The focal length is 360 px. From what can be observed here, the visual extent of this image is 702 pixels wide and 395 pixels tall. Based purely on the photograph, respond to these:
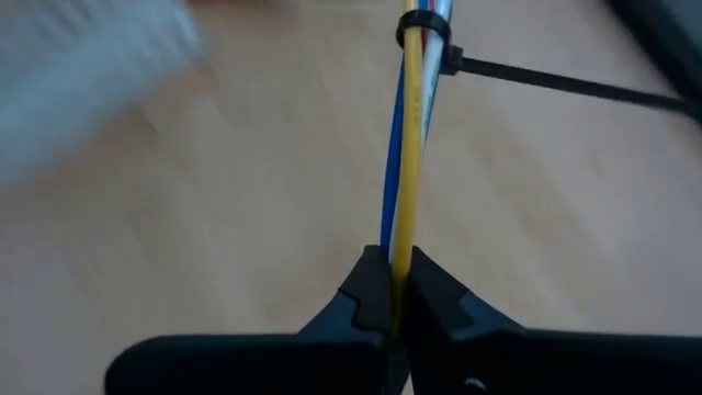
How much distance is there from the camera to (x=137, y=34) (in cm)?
24.3

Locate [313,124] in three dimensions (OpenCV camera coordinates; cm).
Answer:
(-2.6, -4.9, 24.0)

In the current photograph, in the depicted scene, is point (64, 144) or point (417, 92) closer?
point (417, 92)

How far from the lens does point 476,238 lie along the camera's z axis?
0.233 m

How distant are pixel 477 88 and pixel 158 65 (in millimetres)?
219

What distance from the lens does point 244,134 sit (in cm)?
23.5

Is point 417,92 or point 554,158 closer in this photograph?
point 417,92

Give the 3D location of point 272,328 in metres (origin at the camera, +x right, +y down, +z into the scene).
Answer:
(-0.047, 0.078, 0.216)

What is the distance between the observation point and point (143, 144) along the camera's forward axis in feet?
0.755

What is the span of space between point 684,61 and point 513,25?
12.5 cm

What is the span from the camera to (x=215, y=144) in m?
0.233

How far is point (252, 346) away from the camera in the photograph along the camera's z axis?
0.120 feet

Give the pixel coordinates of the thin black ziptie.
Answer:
[452,61]

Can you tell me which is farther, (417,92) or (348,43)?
(348,43)

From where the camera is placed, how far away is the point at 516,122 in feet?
0.820

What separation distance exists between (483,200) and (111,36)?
0.273m

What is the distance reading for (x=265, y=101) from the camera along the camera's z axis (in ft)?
0.789

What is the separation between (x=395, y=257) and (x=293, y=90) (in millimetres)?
186

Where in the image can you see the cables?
(408,142)
